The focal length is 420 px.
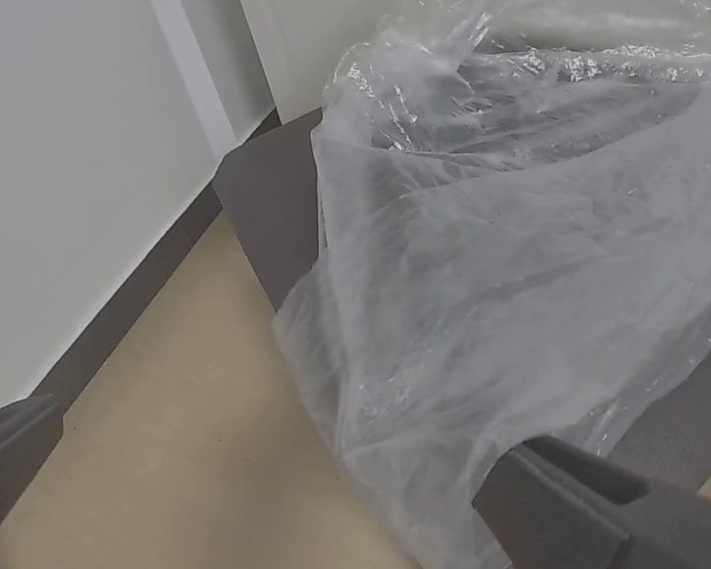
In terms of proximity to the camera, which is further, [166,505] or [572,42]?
[166,505]

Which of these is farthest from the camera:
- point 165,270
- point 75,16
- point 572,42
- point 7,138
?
point 165,270

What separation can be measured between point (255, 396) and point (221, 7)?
90.9 centimetres

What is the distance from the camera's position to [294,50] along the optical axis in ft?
2.429

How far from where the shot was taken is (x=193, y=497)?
56.6cm

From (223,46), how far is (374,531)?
3.531 feet

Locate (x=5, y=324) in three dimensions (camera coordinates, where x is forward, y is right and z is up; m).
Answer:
(0.542, -0.570, -0.094)

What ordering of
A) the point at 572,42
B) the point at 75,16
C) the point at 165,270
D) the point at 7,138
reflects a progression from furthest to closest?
1. the point at 165,270
2. the point at 75,16
3. the point at 7,138
4. the point at 572,42

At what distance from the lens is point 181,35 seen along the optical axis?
0.928 feet

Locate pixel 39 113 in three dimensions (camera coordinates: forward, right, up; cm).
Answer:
(52.4, -52.3, 27.6)

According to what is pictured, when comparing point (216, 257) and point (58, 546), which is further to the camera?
point (216, 257)

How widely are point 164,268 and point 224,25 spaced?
65.1 cm

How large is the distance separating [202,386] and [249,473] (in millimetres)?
188

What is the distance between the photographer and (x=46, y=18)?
48.1 cm

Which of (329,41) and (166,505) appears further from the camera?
(329,41)

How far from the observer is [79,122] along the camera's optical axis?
0.601 metres

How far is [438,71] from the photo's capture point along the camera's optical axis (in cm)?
25.8

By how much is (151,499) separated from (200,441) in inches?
4.69

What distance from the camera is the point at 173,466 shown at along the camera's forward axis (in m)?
0.600

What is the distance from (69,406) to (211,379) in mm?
287

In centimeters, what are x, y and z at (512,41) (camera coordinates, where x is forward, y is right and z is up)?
(26.8, 12.2, 16.6)

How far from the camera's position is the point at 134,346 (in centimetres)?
77.9

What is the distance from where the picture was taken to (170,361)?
0.743 m
